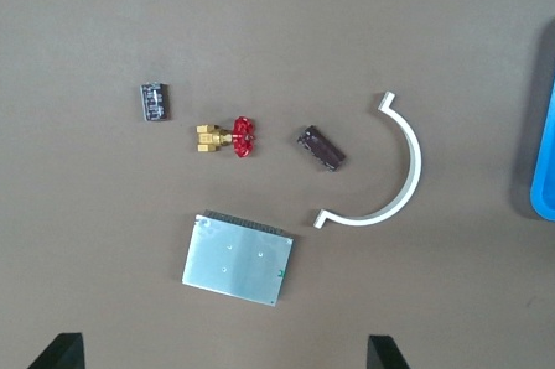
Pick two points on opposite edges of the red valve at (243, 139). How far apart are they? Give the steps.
Physical size ~ 5.0 cm
Edges: (243, 117), (243, 156)
Apparent size = 156 - 117 = 39 px
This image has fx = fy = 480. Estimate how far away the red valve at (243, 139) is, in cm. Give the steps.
Distance from the camera = focal length * physical size / apparent size = 480 * 5.0 / 39 = 61.5 cm
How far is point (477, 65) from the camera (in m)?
0.613
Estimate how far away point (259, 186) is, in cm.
65.6
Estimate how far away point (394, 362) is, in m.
0.130
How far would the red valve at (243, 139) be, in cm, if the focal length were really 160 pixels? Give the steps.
Distance from the camera = focal length * physical size / apparent size = 160 * 5.0 / 39 = 20.5 cm
